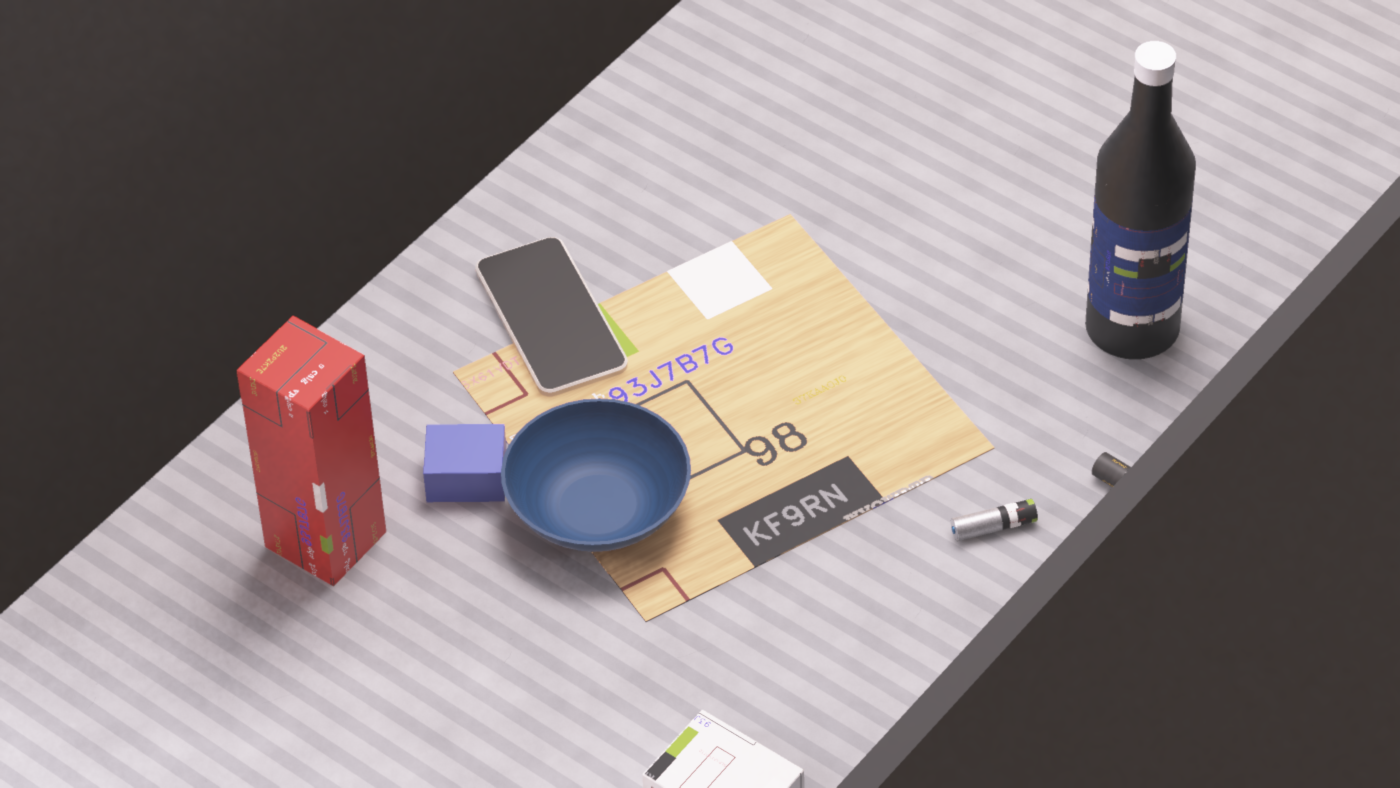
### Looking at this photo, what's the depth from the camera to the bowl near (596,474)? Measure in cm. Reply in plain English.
Its depth is about 327 cm.

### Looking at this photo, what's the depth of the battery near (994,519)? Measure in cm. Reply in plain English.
Its depth is about 321 cm.

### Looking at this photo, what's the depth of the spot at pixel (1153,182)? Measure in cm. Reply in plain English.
Its depth is about 319 cm.

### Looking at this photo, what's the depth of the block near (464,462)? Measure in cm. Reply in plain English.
Its depth is about 324 cm.

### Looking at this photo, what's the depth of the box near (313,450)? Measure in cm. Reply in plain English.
Its depth is about 308 cm.

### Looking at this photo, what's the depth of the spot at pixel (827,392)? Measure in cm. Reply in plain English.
Its depth is about 332 cm.

